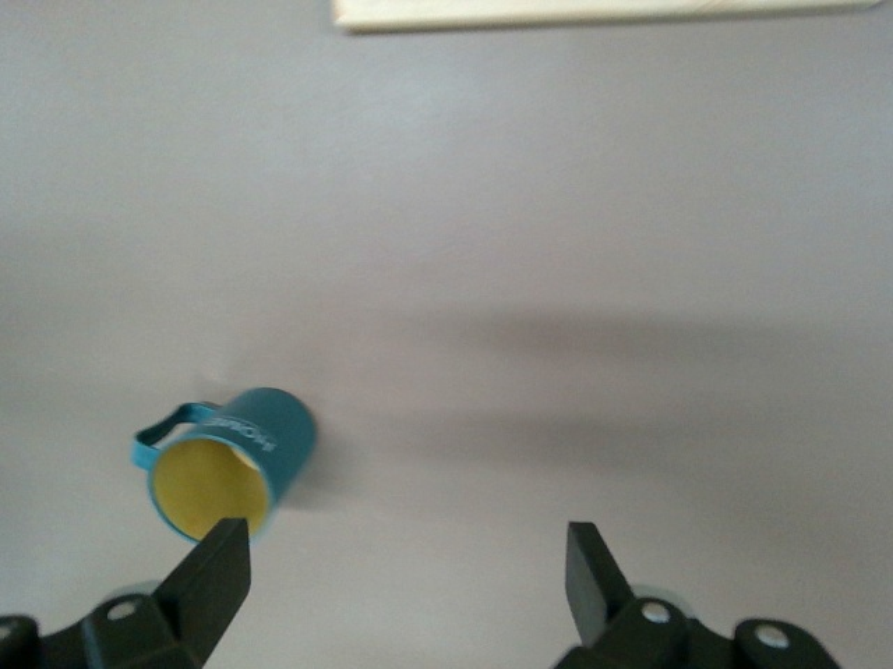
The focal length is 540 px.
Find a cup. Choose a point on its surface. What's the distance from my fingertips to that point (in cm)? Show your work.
Where the fingertips would meet: at (414, 533), depth ≈ 16.4 cm
Cup: at (230, 467), depth ≈ 36.7 cm
Forward = object depth - fingertip depth = 36.7 - 16.4 = 20.3 cm
Right of the fingertips ≈ -13.9 cm
Down from the fingertips ≈ 3.0 cm
Straight-line distance = sqrt(forward^2 + right^2 + down^2) = sqrt(20.3^2 + (-13.9)^2 + 3.0^2) = 24.8 cm
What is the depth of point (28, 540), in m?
0.483
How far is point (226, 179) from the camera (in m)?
0.387
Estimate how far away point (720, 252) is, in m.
0.369
